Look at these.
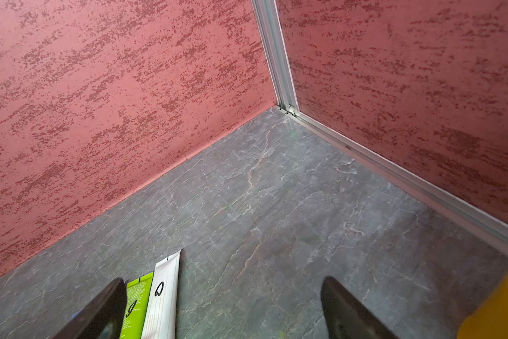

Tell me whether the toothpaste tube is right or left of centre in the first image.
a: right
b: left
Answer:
b: left
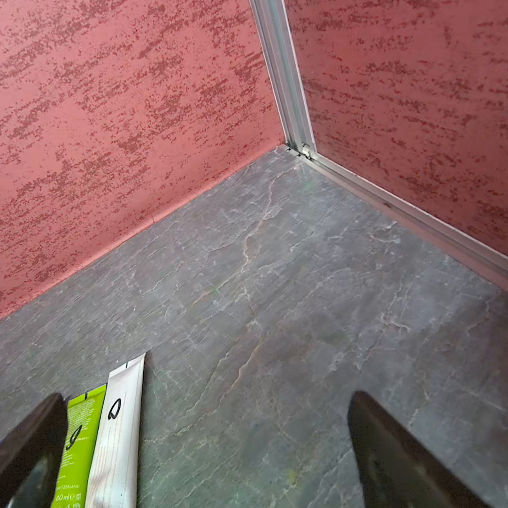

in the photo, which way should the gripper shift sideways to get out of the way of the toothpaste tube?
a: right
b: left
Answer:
a: right
